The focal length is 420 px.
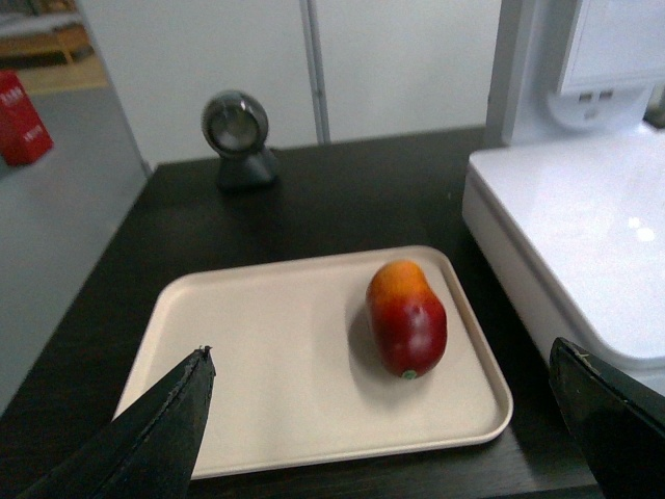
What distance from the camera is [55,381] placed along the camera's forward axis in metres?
0.38

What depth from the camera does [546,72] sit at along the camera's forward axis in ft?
1.51

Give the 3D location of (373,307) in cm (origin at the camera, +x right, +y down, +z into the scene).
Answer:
(2.5, 4.0, 34.3)

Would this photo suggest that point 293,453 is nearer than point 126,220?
Yes

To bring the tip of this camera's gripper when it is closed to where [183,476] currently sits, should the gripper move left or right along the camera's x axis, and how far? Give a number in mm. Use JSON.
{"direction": "left", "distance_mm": 41}

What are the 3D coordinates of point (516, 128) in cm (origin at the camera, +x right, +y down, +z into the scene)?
(21.2, -15.9, 50.9)

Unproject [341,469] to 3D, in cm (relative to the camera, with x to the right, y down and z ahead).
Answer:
(-0.1, 14.8, 29.2)

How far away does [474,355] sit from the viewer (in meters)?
0.35

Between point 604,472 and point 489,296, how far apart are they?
330 mm

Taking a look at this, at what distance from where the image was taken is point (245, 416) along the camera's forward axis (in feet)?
1.07

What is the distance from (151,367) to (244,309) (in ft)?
0.32

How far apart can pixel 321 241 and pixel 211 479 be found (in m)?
0.28

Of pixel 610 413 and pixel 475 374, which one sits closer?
pixel 610 413

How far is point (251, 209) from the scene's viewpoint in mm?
573

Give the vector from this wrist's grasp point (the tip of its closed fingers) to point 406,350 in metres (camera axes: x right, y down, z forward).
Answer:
(0.039, 0.046, 0.210)

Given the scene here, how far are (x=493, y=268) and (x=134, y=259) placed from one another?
413 millimetres

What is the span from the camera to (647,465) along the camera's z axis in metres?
0.07

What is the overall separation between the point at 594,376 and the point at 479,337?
0.914 feet

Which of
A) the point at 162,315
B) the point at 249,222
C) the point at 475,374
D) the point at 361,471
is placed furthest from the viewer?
the point at 249,222

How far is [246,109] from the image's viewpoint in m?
0.56

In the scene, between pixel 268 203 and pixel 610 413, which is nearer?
pixel 610 413

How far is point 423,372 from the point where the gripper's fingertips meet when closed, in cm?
23.1

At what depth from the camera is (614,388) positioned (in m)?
0.08

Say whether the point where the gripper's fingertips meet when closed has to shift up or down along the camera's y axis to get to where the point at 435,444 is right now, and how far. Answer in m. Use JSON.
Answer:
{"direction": "down", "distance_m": 0.105}

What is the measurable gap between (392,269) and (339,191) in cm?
25.0

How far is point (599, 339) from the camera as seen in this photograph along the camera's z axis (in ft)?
0.82

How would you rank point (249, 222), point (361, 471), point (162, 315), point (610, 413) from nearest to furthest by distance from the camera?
point (610, 413) < point (361, 471) < point (162, 315) < point (249, 222)
